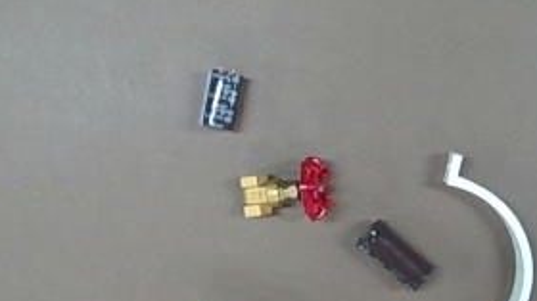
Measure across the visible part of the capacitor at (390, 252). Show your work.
Physical size ≈ 6.8 cm
Endpoints: (364, 229), (426, 283)
Size in the image = √((426 - 364)² + (283 - 229)²) = 82 px
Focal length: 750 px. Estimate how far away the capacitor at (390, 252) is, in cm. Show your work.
Depth = focal length · physical size / size in the image = 750 · 6.8 / 82 = 62.2 cm
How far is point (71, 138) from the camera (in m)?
0.642
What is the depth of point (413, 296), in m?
0.636
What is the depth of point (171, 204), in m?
0.643
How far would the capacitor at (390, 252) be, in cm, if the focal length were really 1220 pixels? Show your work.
Depth = focal length · physical size / size in the image = 1220 · 6.8 / 82 = 101.2 cm
